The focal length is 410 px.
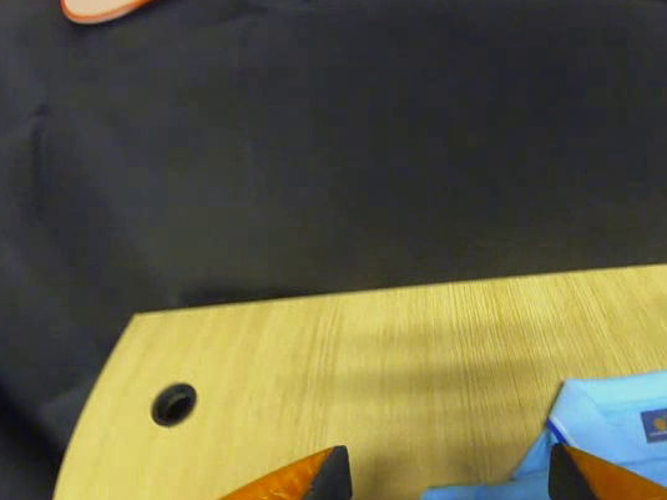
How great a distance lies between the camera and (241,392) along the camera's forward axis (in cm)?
34.1

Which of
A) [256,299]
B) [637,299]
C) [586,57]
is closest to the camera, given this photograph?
[586,57]

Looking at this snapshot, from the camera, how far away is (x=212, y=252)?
1.263 feet

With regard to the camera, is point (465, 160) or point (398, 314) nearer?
point (465, 160)

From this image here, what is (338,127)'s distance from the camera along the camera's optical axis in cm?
29.9

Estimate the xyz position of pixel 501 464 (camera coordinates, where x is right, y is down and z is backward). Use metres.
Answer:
(0.102, 0.158, -0.206)

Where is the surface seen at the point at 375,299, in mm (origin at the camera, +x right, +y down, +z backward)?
(42, 57, -396)

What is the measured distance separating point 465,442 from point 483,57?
12.36 inches

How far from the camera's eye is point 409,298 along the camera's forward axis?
1.254 feet

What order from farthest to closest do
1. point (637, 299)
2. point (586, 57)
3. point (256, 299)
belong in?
point (256, 299), point (637, 299), point (586, 57)

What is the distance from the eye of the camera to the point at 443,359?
305mm

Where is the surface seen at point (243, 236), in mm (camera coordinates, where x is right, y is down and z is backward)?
(-84, -16, -367)

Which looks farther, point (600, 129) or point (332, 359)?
point (332, 359)

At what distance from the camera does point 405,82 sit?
0.271 m

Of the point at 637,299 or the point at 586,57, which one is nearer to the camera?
the point at 586,57

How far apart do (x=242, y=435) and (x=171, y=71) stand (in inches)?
13.42

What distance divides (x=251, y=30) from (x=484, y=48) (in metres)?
0.173

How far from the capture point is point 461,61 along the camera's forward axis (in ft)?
0.830

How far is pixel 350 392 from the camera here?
0.305m

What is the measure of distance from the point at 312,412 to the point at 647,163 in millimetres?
373

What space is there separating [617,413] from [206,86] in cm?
42.2

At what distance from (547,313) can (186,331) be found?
0.395 meters

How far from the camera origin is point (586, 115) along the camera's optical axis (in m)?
0.251
